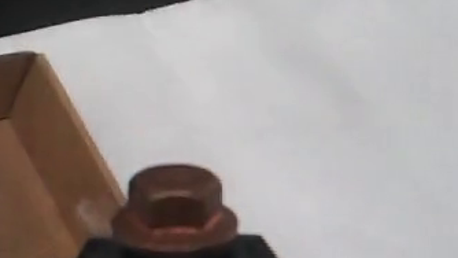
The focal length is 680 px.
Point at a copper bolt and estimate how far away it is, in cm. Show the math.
Pixel: (174, 212)
Endpoints: (121, 208), (228, 208)
Apparent size = 228 - 121 = 107 px
Real size ≈ 1.7 cm
Depth = focal length × real size / apparent size = 680 × 1.7 / 107 = 10.8 cm
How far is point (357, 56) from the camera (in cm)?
46.5
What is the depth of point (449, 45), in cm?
51.3
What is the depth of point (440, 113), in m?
0.461
